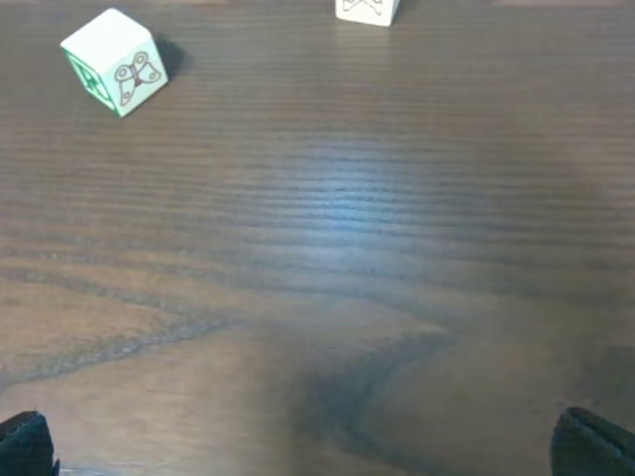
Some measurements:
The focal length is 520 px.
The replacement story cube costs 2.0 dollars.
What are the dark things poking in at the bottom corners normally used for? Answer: They are gripper fingers, normally used for grasping and holding objects.
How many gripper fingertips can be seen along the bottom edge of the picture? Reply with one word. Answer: Two
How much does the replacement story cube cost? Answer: The replacement story cube costs 2.0 dollars.
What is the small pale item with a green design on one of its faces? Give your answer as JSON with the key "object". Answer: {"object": "cube"}
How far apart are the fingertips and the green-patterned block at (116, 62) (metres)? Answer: Roughly 0.190 metres
